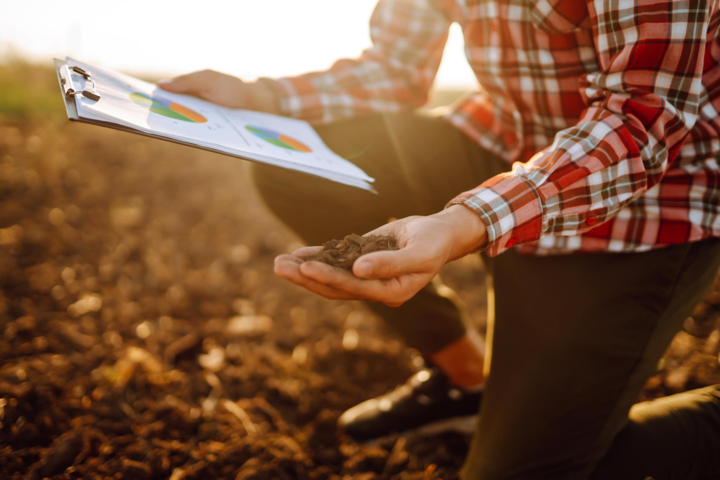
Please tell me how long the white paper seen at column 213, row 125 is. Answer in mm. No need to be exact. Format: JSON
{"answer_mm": 294}
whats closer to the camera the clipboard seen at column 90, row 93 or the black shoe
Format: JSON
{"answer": "clipboard"}
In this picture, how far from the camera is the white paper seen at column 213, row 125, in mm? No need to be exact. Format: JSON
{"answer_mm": 467}
